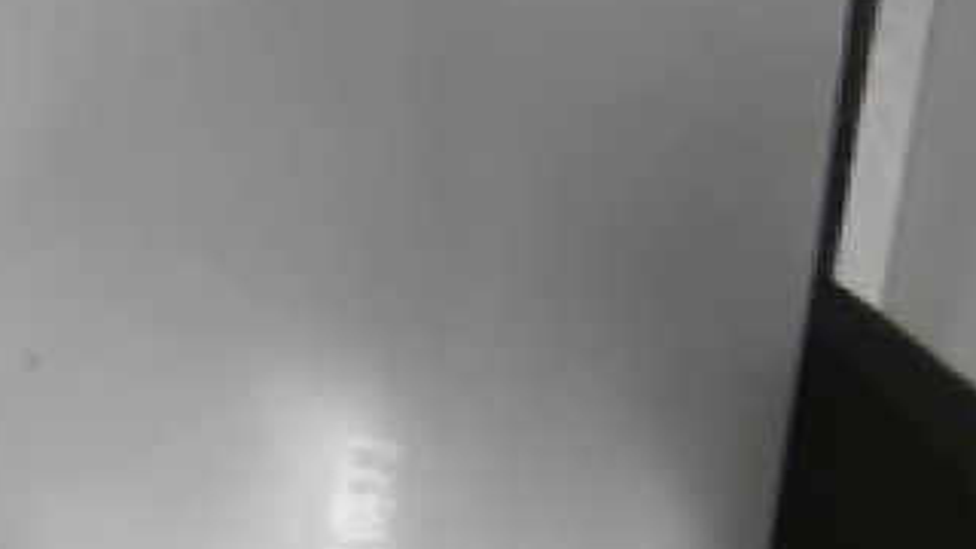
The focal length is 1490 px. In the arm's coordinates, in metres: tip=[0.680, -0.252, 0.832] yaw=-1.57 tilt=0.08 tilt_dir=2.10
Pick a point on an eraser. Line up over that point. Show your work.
Eraser: pixel (367, 346)
Going straight down, the gripper lands at: (340, 386)
Gap right in the image: about 0.002 m
Gap up in the image: about 0.013 m
Image right, in the arm's axes = (cos(yaw), sin(yaw)) = (cos(-1.57), sin(-1.57)) = (0.001, -1.000)
Image up, in the arm's axes = (-sin(yaw), cos(yaw)) = (1.000, 0.001)
Move = gap right * image right + gap up * image up = 0.002 * (0.001, -1.000) + 0.013 * (1.000, 0.001) = (0.013, -0.002) m
Target = tip + move = (0.680, -0.252) + (0.013, -0.002) = (0.693, -0.254) m
Length of the move = sqrt(0.013^2 + (-0.002)^2) = 0.013 m
Lined up before moving (within 0.02 m)? 0.013 < 0.02, so yes
